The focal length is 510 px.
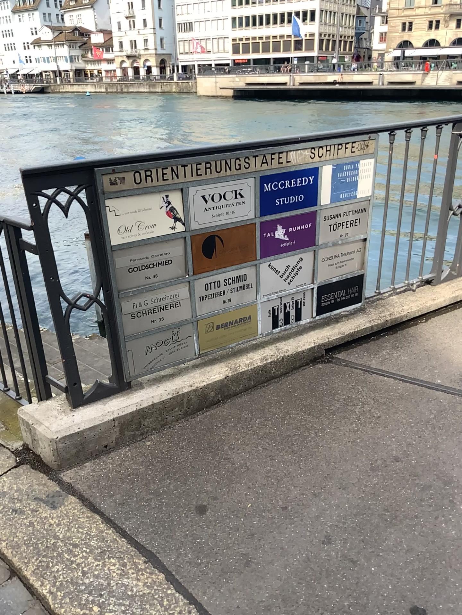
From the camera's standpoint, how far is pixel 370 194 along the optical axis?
262 cm

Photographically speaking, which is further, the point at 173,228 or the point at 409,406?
the point at 409,406

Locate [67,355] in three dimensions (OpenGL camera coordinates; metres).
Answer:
(-0.66, -0.22, -2.06)

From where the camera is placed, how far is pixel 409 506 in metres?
1.82

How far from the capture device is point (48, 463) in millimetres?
2125

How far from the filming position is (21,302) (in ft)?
7.10

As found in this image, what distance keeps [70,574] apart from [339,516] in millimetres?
927

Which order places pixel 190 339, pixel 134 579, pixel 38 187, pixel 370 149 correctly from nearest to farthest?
pixel 134 579
pixel 38 187
pixel 190 339
pixel 370 149

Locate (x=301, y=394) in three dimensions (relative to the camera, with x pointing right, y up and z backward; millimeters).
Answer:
(341, -449, -2461)

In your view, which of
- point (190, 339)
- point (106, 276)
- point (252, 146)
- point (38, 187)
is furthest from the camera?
point (190, 339)

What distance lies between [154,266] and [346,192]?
106cm

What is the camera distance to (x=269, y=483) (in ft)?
6.46

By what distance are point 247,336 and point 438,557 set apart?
48.9 inches

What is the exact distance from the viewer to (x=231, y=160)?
7.07ft

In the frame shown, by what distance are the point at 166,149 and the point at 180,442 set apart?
4.05 feet

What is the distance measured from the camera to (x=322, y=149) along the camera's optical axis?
2.38 m

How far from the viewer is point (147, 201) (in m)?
2.02

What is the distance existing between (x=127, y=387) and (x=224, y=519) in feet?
2.46

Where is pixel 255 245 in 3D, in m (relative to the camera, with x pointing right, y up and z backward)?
(0.12, 0.26, -2.36)

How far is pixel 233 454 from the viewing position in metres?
2.13

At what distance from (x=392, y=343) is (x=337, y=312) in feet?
1.16

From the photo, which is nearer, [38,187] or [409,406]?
[38,187]

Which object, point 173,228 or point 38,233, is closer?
point 38,233
